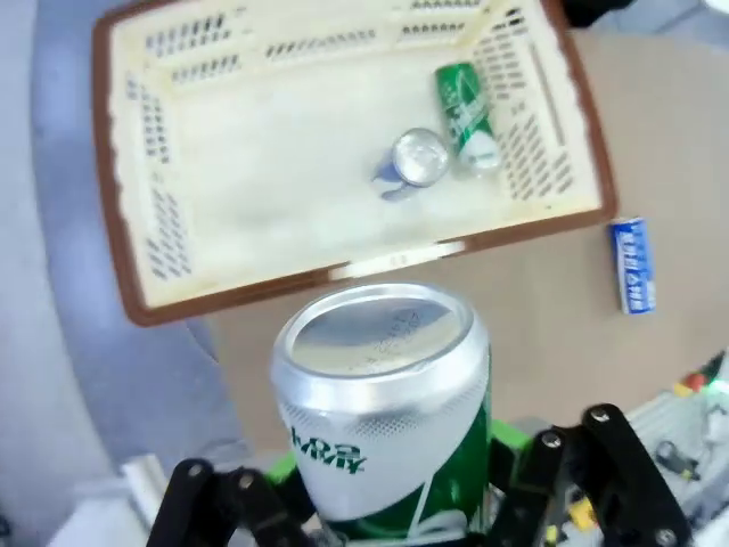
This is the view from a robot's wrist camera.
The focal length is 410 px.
The surface at (658, 324) is at a depth of 536 mm.
The green can at (382, 399) is at a depth of 80 mm.
The surface at (314, 116) is at a depth of 452 mm.
The surface at (270, 80) is at a depth of 442 mm.
The surface at (672, 100) is at a depth of 516 mm.
The surface at (305, 222) is at a depth of 459 mm.
The scene depth at the surface at (210, 445) is 1029 mm.
The distance from the camera to the surface at (303, 186) is 456 mm.
